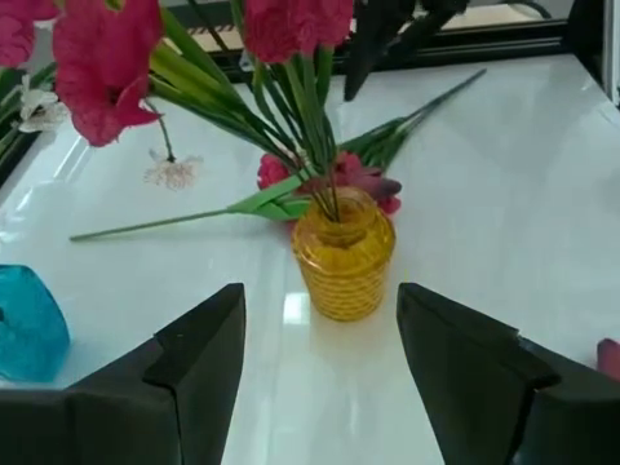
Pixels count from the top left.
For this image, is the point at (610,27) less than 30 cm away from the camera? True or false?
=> false
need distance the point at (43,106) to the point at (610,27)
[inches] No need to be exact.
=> 23
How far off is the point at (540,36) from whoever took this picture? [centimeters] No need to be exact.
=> 57
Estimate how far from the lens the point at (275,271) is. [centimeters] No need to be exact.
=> 37
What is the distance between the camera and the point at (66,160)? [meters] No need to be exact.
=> 0.51
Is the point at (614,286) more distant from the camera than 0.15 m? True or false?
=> true
